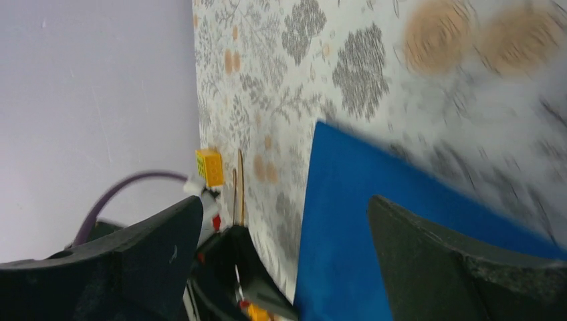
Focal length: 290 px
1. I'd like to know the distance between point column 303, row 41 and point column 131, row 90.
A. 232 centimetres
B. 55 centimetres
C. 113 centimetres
B. 55 centimetres
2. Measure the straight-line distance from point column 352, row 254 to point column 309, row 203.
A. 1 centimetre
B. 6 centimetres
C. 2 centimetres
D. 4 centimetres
B. 6 centimetres
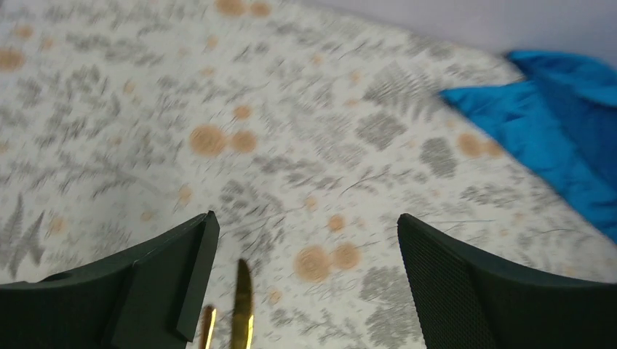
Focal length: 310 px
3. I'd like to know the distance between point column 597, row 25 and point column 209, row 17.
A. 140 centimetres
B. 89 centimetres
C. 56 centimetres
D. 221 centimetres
C. 56 centimetres
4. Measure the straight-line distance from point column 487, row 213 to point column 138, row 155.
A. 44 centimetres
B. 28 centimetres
A. 44 centimetres
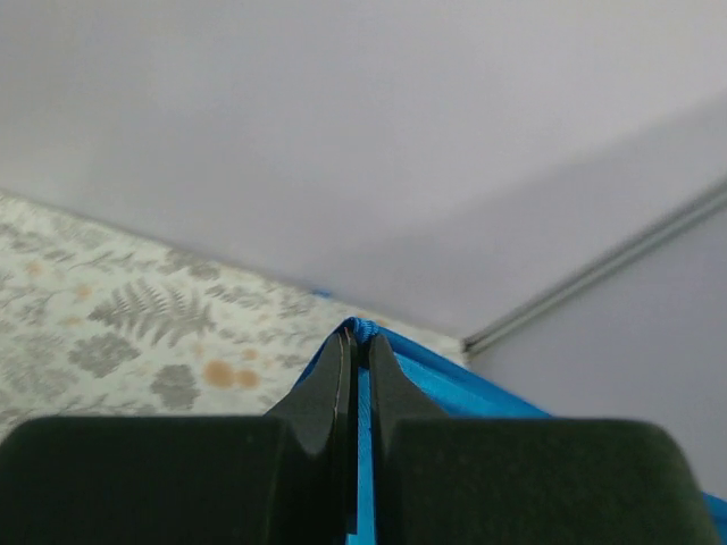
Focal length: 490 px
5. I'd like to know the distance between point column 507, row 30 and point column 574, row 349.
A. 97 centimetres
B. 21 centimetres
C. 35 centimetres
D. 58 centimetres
D. 58 centimetres
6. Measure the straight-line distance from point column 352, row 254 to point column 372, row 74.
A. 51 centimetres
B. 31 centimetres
B. 31 centimetres
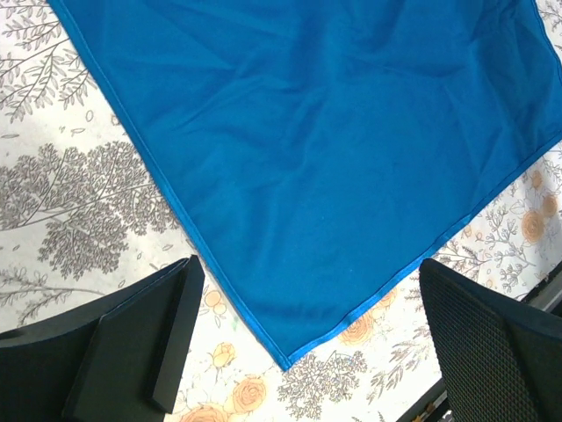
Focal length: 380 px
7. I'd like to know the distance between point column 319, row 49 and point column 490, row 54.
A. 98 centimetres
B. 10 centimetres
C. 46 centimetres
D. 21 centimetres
D. 21 centimetres
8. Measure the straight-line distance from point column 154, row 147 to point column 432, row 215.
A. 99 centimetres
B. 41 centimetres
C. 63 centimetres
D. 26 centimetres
D. 26 centimetres
